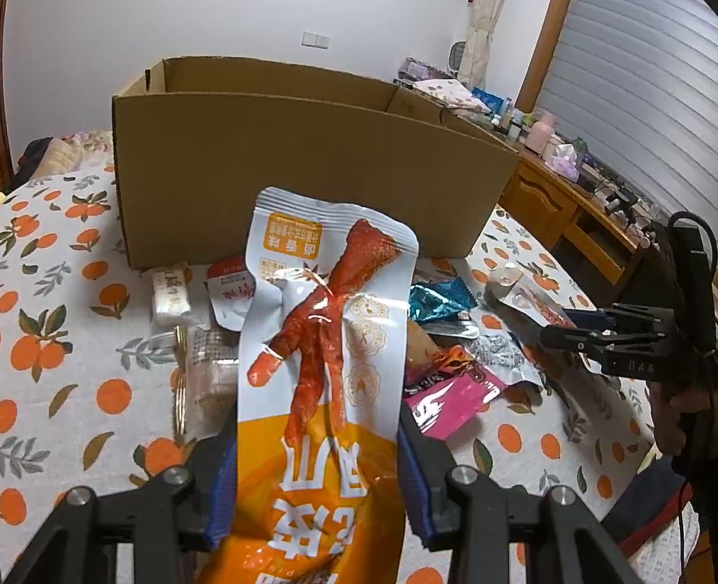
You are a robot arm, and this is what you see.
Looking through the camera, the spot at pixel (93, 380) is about 13.9 centimetres away.
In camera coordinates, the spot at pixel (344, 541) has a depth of 8.3 centimetres.
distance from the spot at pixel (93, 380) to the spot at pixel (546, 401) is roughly 30.3 centimetres
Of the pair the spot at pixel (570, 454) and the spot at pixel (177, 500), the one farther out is the spot at pixel (570, 454).
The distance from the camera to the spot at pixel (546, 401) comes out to 22.9 centimetres.
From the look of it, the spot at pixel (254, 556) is 7.4 centimetres from the camera.
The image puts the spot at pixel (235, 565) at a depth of 7.0 centimetres.
